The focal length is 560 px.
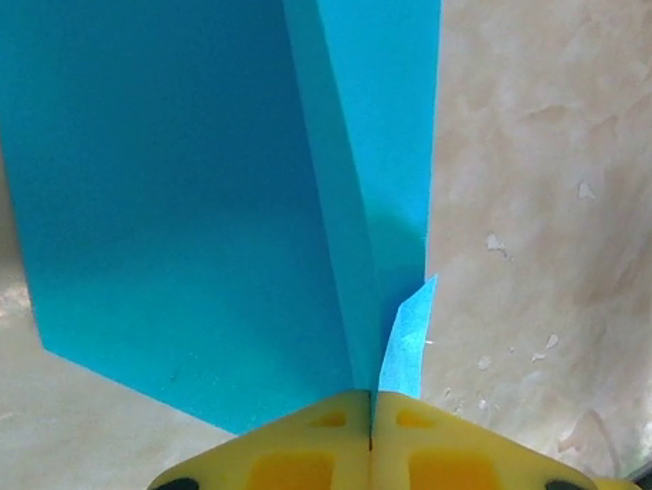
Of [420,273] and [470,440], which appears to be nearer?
[470,440]

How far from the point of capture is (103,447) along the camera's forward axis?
5.34 inches

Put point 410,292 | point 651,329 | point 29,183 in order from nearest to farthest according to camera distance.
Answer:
1. point 29,183
2. point 410,292
3. point 651,329

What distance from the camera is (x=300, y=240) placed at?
13.3cm

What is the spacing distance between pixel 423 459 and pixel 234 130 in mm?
72

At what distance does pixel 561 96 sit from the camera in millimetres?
181

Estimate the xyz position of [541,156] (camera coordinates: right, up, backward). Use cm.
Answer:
(7.4, 3.1, -18.8)

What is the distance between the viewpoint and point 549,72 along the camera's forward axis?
0.565 ft

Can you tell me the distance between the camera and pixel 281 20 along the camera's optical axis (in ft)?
0.36

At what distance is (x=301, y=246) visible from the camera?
0.13m

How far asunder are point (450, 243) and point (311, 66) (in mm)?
83

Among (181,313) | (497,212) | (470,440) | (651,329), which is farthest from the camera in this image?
(651,329)

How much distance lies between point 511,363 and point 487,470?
0.572 feet

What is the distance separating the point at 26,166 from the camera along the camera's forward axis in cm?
9.9

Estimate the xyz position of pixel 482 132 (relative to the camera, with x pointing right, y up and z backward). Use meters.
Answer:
(0.048, 0.034, -0.166)

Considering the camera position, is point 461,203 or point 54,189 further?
point 461,203

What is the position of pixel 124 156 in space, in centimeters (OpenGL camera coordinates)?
(-3.7, 1.6, -10.4)

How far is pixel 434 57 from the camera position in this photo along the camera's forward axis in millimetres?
140

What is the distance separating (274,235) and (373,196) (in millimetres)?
27

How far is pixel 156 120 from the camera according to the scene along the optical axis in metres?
0.10

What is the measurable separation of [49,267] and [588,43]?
171mm

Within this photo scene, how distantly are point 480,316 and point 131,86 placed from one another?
0.15 m

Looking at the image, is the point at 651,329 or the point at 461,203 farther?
the point at 651,329
